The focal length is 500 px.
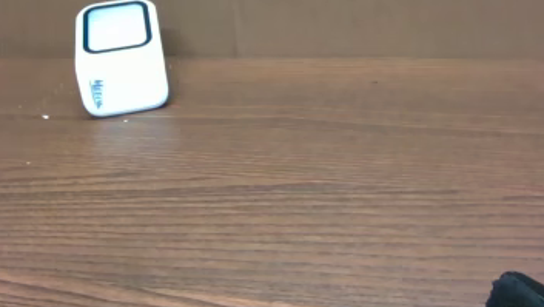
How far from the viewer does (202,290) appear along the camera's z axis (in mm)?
321

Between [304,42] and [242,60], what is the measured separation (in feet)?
0.262

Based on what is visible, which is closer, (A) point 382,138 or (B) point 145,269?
(B) point 145,269

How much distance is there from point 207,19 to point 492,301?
0.566 m

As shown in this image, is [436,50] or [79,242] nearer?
[79,242]

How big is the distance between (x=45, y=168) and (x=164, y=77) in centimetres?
14.6

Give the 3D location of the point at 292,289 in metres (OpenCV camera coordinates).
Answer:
(0.012, 0.083, 0.318)

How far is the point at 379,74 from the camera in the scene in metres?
0.562

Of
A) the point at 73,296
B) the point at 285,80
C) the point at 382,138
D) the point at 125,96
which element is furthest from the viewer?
the point at 285,80

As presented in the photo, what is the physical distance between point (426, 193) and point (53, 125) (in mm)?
370

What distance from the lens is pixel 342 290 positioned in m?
0.315

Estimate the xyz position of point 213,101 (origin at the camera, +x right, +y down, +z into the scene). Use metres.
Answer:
(-0.064, -0.057, 0.536)

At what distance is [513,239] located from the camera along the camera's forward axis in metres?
0.344

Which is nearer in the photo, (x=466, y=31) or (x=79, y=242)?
(x=79, y=242)

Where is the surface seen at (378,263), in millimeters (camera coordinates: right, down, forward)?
(68, 70, 332)

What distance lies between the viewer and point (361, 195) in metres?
0.390

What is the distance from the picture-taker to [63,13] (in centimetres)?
64.6

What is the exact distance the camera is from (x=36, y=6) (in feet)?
2.128

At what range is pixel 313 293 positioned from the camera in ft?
1.032

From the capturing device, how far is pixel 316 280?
0.324m

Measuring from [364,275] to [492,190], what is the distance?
133mm

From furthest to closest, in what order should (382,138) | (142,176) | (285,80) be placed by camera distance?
(285,80) > (382,138) > (142,176)

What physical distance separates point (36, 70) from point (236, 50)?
267 mm
